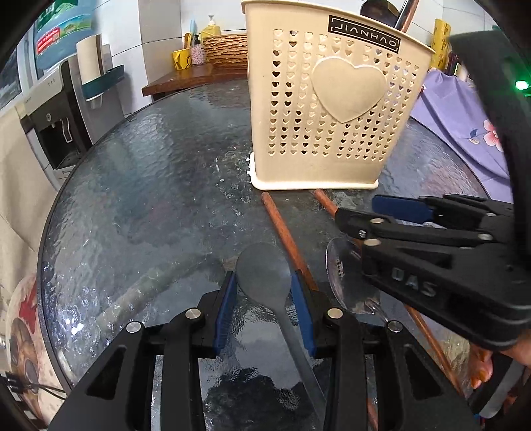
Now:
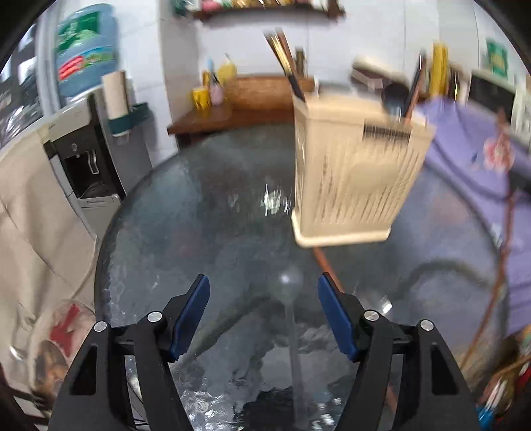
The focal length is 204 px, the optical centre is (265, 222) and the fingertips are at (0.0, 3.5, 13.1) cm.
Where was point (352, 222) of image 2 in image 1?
[327, 159]
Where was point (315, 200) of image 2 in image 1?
[268, 117]
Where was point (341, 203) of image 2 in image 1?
[308, 126]
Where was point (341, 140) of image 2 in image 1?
[297, 27]
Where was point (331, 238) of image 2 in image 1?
[299, 181]
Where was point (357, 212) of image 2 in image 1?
[332, 143]
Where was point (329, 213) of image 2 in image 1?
[292, 141]
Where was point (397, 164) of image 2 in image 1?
[385, 77]
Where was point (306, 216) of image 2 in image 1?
[258, 143]
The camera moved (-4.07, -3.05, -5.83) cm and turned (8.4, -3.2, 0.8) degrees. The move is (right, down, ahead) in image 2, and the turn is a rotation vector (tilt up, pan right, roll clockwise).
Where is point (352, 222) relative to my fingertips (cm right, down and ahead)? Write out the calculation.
In image 1: (327, 159)
Lens distortion: too large to triangulate
Estimated depth ≈ 21.9 cm
Right of the camera ≈ 10.0 cm
Down from the camera ≈ 0.0 cm
From the fingertips = (right, down, depth) - fingertips = (10.0, 0.0, 21.9) - (0.0, 3.5, 13.1) = (10.0, -3.5, 8.8) cm
Would the fingertips close on that exact spot? no
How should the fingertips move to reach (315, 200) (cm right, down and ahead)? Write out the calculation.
In image 1: (268, 117)
Lens distortion: too large to triangulate
Estimated depth ≈ 19.3 cm
Right of the camera ≈ 4.9 cm
Down from the camera ≈ -2.2 cm
From the fingertips = (right, down, depth) - fingertips = (4.9, -2.2, 19.3) - (0.0, 3.5, 13.1) = (4.9, -5.7, 6.2) cm
Would the fingertips close on that exact spot? no
